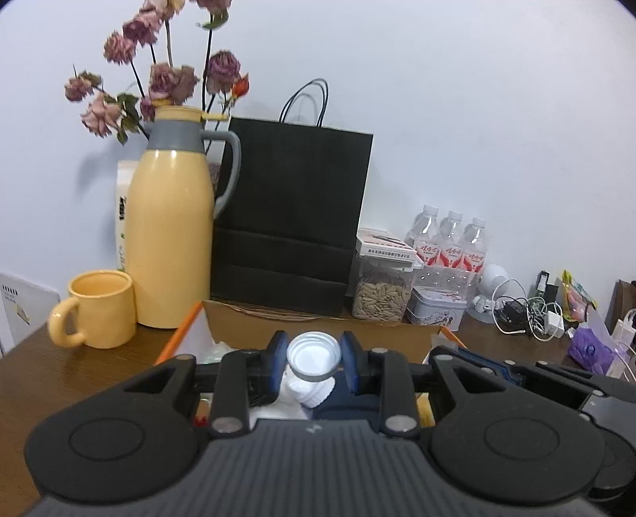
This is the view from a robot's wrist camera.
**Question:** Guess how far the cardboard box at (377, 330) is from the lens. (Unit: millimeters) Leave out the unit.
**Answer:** 379

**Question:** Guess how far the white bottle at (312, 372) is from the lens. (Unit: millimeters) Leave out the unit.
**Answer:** 131

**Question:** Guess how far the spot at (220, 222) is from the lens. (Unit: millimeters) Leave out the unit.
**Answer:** 510

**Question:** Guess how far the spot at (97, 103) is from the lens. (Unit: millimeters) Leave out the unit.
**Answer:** 324

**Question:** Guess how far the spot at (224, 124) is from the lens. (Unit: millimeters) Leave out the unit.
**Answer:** 515

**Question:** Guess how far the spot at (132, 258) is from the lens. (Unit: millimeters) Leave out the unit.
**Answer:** 360

